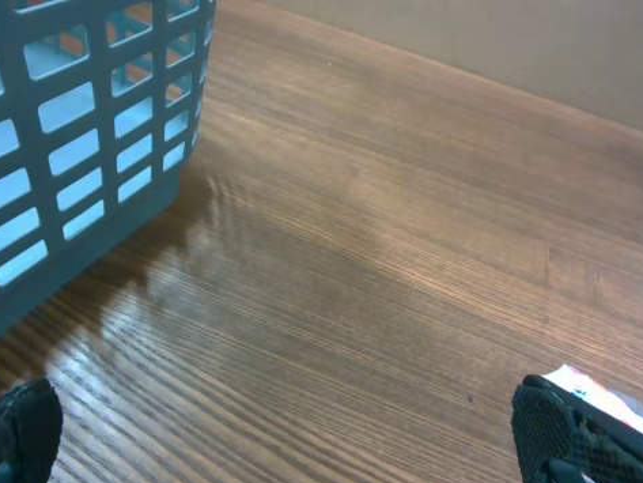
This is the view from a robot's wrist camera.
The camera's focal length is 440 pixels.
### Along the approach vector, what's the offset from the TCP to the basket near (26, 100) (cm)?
Roughly 8.8 cm

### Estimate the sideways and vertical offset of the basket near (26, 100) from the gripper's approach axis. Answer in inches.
3.6 in left, then 2.0 in up

